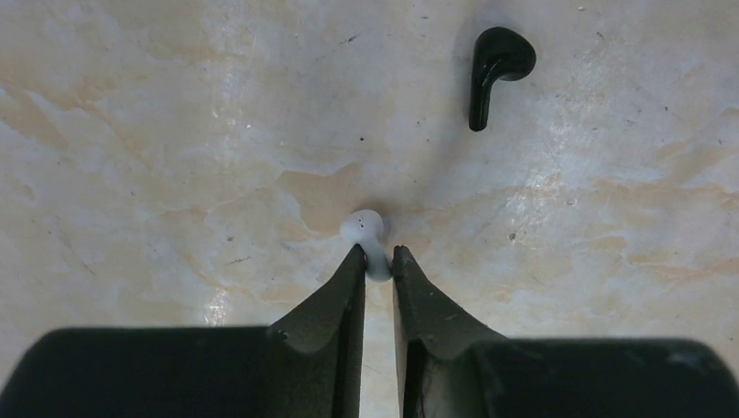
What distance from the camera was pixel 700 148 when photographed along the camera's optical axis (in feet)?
0.444

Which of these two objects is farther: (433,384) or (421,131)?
(421,131)

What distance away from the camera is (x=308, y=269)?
0.564 feet

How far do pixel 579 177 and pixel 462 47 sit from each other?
6.1 centimetres

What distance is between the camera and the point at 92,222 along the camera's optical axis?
0.170m

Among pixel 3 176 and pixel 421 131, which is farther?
pixel 3 176

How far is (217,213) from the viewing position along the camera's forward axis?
0.163 m

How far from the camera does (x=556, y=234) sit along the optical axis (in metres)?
0.155

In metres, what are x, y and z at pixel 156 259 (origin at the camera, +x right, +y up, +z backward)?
(-0.089, -0.021, -0.176)

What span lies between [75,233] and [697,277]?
250 millimetres

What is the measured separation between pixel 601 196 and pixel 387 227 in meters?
0.078

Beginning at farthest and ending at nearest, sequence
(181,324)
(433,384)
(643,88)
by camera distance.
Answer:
(181,324), (643,88), (433,384)

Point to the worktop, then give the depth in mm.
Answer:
(591, 154), 140 mm

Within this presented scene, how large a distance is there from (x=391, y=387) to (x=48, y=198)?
168 mm

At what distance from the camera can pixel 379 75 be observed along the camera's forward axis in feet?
0.440

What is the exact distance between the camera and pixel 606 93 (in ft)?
0.427

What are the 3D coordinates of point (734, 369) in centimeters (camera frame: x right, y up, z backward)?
(16.0, -7.0, -17.8)

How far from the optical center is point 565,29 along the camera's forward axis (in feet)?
0.403
